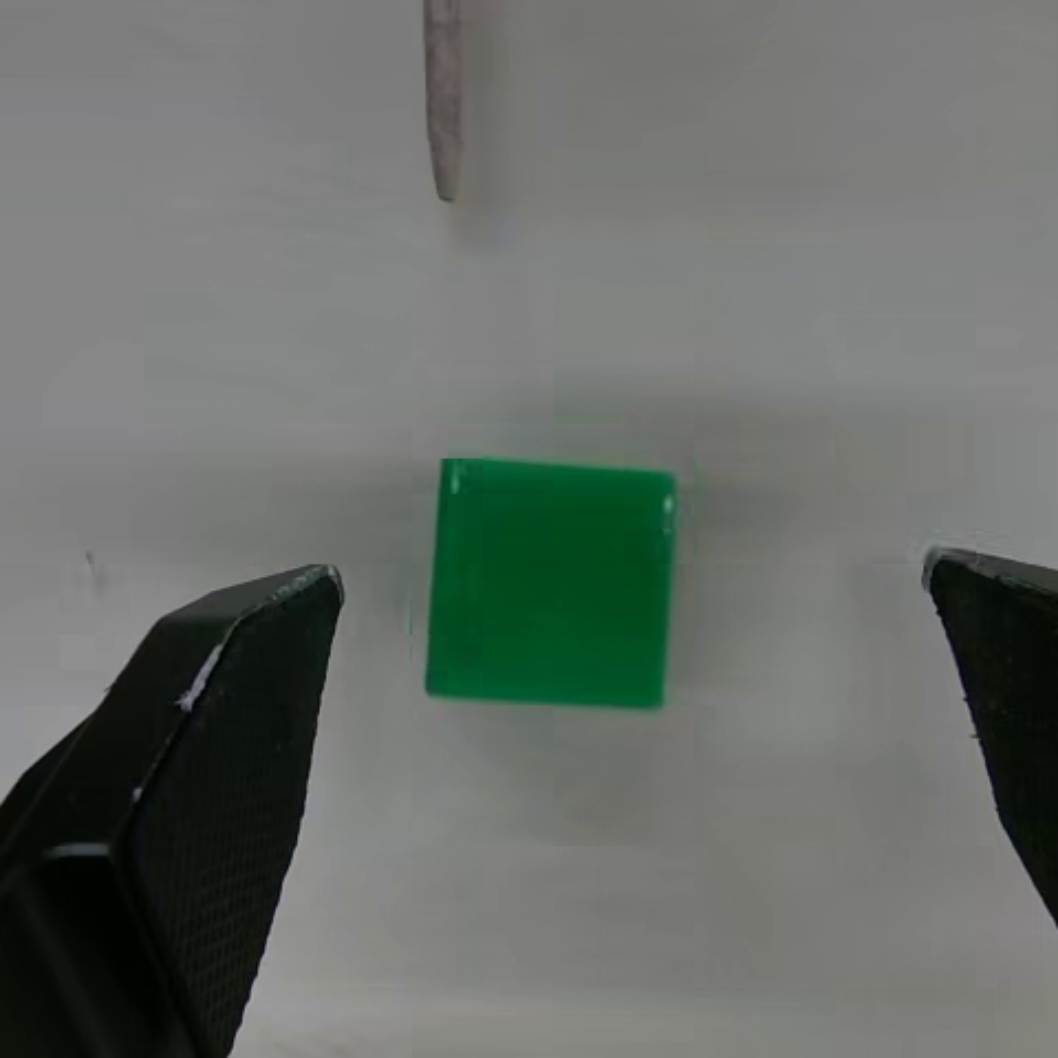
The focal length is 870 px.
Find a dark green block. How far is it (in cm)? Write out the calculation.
Location: (556, 556)
Opposite edges: (544, 700), (560, 465)
Apparent size = sqrt((560 - 544)**2 + (700 - 465)**2) = 236 px
True size ~ 2.8 cm
Depth = focal length * true size / apparent size = 870 * 2.8 / 236 = 10.3 cm
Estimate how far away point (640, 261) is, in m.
0.12
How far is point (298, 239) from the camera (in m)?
0.12
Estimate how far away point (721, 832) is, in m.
0.12
